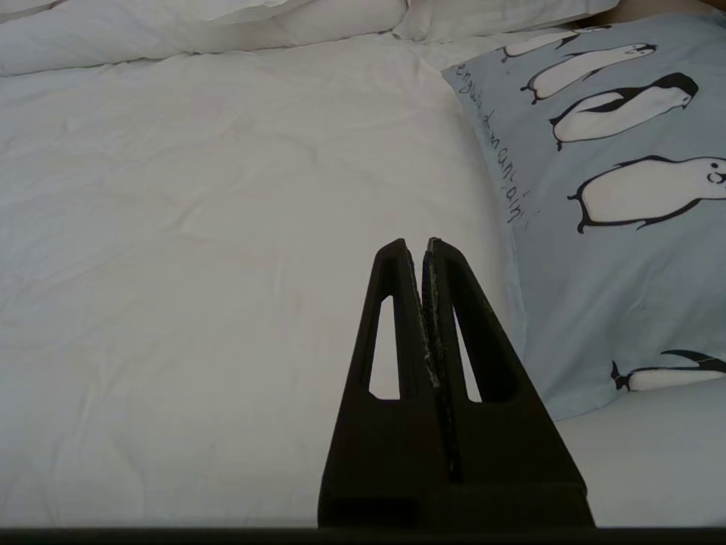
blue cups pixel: No blue cups visible
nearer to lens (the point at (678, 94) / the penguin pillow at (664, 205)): The penguin pillow at (664, 205)
